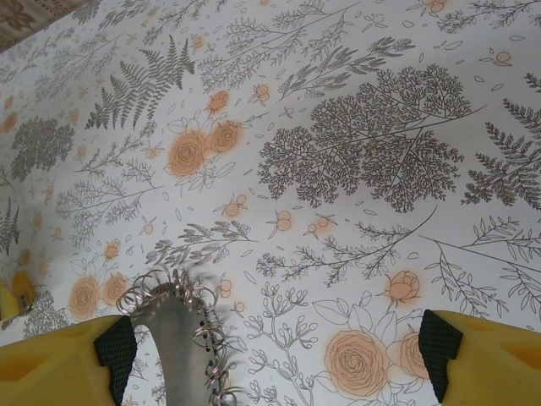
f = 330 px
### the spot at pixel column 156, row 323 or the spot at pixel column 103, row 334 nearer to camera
The spot at pixel column 103, row 334 is closer to the camera.

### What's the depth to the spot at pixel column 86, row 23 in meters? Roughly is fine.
0.44 meters or so.

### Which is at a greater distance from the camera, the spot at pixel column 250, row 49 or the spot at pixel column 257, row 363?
The farther one is the spot at pixel column 250, row 49.

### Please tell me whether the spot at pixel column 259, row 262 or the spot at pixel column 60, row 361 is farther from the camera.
The spot at pixel column 259, row 262 is the more distant one.

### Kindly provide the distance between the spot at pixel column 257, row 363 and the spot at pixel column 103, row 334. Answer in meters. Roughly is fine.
About 0.18 meters, straight-line.

